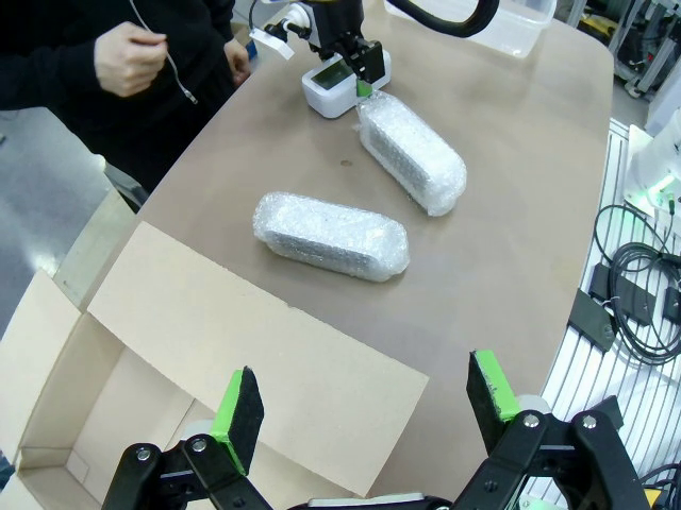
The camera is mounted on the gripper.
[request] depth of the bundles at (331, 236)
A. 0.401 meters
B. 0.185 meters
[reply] A
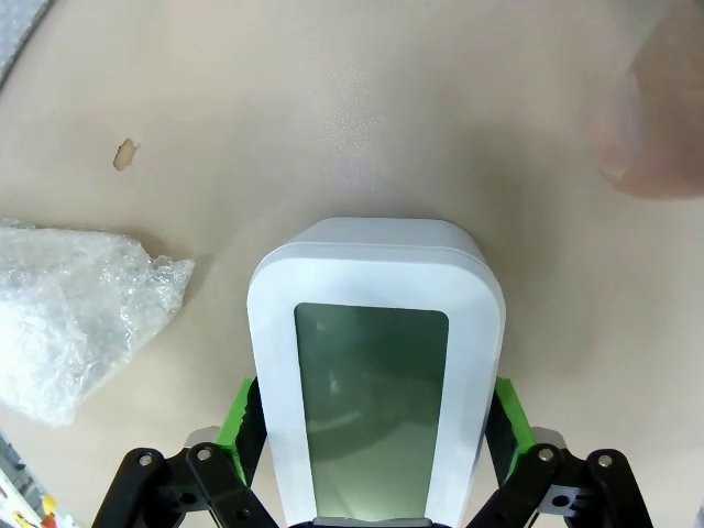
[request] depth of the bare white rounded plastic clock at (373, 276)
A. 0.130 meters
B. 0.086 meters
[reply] B
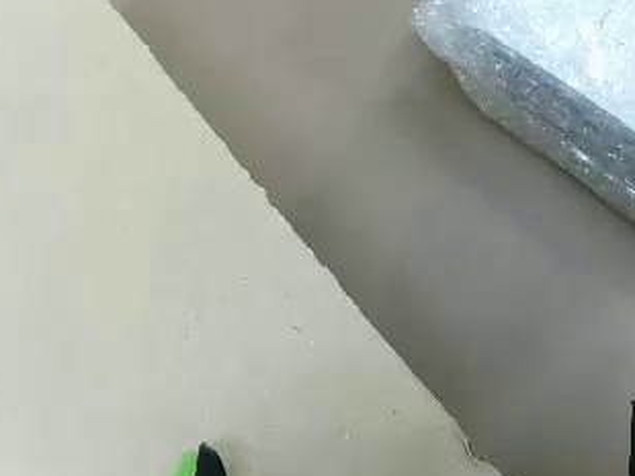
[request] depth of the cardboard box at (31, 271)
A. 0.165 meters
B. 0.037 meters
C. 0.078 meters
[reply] A
